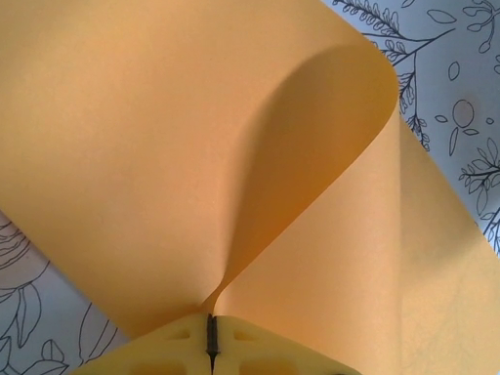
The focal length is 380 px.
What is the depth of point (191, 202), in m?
0.093
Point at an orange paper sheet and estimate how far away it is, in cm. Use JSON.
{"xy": [180, 124], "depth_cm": 9.2}
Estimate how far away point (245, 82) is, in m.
0.097
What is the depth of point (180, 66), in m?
0.092
